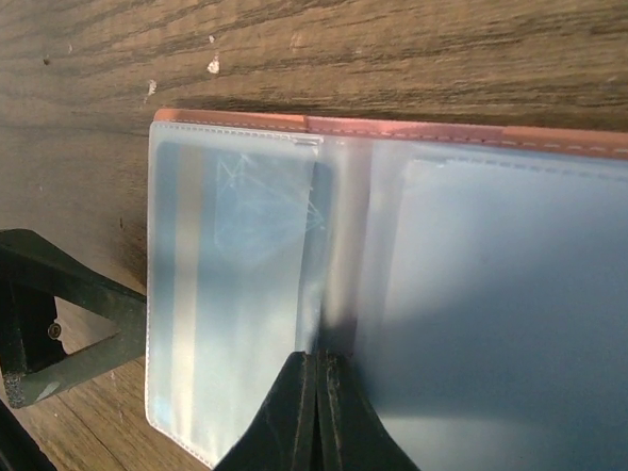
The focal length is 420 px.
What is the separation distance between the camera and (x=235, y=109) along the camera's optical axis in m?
0.114

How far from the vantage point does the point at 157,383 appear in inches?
4.92

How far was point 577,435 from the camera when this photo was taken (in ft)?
0.211

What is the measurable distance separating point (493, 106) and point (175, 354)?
10.3cm

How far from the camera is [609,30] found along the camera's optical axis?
0.062m

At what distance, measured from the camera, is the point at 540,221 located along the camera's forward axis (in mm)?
64

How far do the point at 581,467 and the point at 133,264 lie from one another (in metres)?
0.145

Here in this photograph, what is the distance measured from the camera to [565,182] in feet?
0.205

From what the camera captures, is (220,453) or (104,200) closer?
(220,453)

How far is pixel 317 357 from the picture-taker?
89 millimetres

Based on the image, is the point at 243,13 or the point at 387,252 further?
the point at 243,13

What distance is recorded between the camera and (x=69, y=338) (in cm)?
20.1

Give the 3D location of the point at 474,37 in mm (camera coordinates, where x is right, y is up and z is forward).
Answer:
(29, 36, 74)

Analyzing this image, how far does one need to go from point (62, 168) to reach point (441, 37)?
180mm

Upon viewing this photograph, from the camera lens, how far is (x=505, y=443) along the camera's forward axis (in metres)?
0.071

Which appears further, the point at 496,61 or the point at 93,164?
the point at 93,164

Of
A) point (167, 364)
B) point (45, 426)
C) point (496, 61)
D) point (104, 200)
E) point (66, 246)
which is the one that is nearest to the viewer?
point (496, 61)

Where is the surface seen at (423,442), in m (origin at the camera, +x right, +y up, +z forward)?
(0.021, -0.041, 0.082)

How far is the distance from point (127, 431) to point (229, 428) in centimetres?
8.7

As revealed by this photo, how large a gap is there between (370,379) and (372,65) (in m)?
0.066

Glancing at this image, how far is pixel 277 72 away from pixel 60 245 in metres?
0.154

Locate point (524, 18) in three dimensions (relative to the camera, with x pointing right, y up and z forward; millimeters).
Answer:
(35, 37, 69)

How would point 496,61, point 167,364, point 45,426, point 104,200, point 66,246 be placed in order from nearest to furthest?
point 496,61
point 167,364
point 104,200
point 66,246
point 45,426
